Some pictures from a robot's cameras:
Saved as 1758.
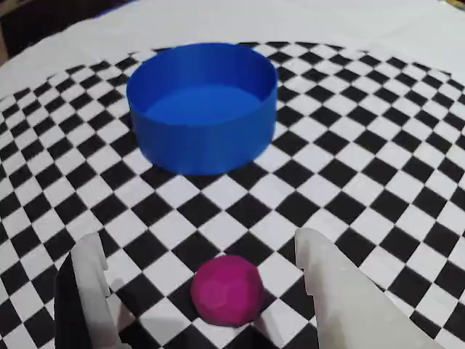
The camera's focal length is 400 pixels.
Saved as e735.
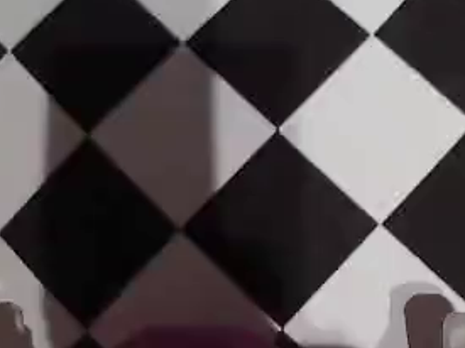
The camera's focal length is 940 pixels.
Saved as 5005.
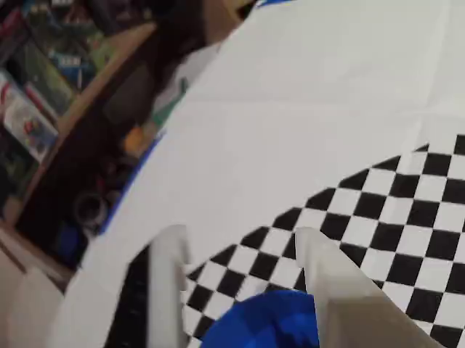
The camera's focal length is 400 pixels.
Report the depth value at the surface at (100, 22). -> 842mm
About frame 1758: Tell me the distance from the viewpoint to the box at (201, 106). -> 292mm
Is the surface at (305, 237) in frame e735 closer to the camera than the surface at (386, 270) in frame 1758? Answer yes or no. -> Yes
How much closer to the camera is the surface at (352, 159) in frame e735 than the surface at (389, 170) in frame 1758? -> 118mm
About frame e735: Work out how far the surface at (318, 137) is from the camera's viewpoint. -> 132mm
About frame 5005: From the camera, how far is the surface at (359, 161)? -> 287mm
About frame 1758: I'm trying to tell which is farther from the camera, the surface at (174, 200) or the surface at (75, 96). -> The surface at (75, 96)
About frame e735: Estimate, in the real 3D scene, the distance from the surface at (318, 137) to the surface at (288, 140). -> 4mm
